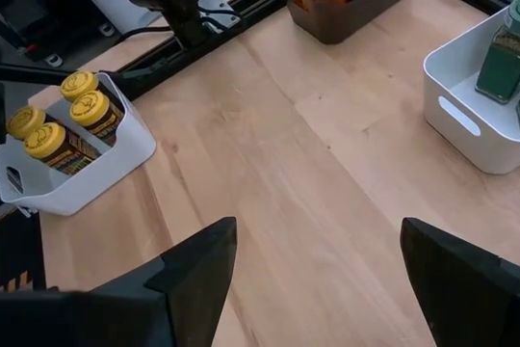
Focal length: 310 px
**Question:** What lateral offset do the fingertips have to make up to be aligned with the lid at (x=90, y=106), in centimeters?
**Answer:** 27.0 centimeters to the left.

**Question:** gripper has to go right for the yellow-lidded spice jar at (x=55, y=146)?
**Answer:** No.

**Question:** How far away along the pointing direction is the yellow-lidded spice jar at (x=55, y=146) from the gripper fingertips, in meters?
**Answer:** 0.277 meters.

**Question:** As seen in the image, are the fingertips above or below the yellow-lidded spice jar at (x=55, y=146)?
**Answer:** Below.

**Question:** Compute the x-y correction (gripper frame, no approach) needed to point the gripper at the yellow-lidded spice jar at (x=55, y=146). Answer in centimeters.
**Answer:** 30.1 centimeters to the left, then 4.6 centimeters down.

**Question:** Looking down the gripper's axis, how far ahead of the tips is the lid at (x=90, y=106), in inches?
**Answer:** 12.3 inches.

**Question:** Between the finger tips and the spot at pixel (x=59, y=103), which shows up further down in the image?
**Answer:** The finger tips.

